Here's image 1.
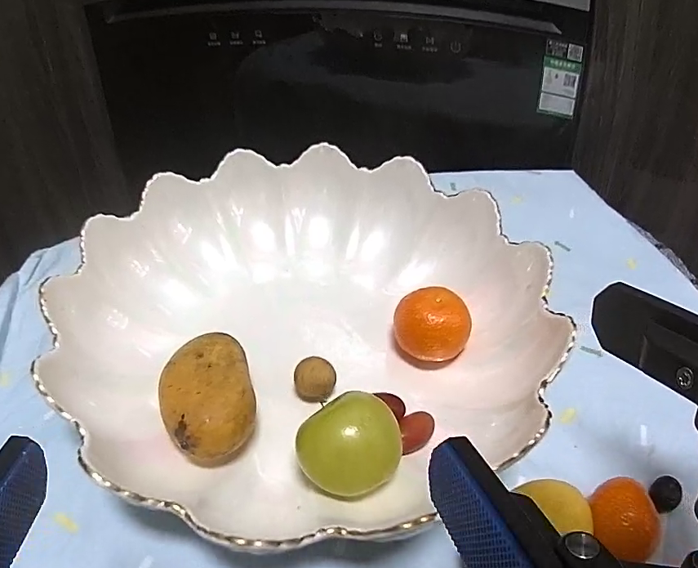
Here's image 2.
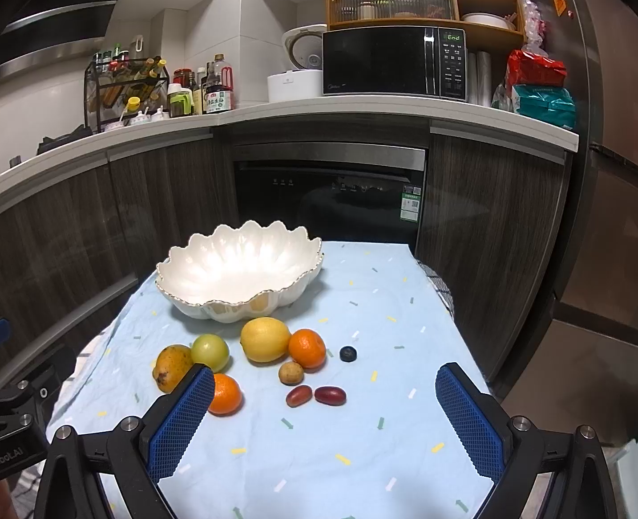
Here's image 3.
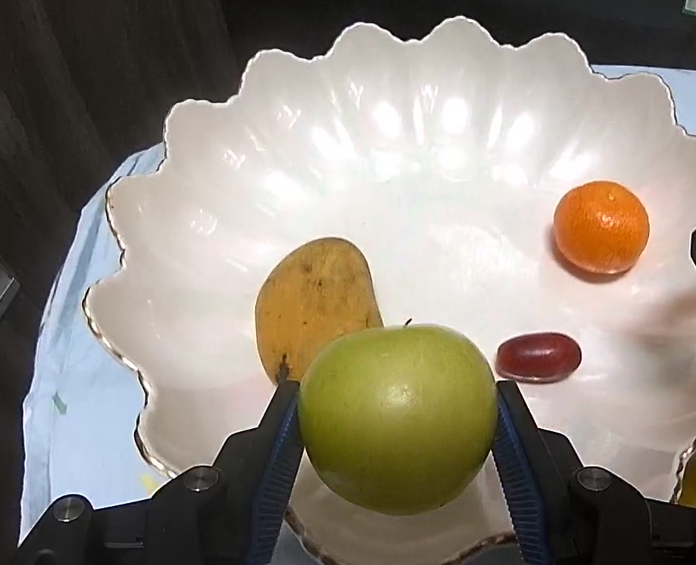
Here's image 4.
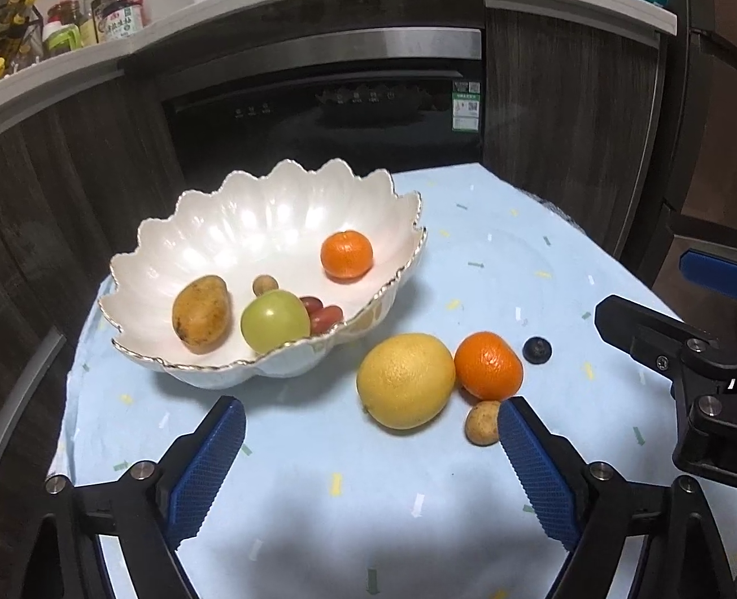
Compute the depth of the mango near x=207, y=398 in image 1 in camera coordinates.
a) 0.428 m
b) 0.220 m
b)

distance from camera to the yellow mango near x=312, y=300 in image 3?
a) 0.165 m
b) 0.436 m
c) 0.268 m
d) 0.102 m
a)

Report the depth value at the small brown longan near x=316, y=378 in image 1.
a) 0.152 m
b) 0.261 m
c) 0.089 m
b)

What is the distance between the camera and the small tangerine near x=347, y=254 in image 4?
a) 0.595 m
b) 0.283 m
b)

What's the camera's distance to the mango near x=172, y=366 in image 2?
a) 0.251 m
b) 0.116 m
a)

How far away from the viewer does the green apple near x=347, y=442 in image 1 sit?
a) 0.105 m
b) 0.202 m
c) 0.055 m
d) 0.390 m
b)

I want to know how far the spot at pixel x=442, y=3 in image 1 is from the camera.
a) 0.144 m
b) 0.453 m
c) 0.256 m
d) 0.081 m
b)

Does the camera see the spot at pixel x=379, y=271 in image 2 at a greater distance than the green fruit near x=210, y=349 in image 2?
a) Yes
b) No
a)

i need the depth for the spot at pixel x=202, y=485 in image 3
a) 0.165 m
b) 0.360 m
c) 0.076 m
c)

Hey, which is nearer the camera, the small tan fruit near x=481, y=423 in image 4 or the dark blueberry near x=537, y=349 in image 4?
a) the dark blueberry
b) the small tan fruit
b)

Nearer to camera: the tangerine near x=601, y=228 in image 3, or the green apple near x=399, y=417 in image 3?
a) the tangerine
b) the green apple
b)

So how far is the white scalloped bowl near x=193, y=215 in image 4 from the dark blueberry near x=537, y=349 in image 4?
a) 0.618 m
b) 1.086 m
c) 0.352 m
c)

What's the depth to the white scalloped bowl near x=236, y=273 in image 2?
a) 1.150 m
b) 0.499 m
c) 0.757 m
b)

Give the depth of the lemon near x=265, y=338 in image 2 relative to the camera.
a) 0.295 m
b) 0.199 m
a)

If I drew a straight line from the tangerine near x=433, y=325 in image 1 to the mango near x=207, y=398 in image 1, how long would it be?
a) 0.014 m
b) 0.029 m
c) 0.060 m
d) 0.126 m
d)

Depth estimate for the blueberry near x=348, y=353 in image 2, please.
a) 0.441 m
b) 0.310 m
b)

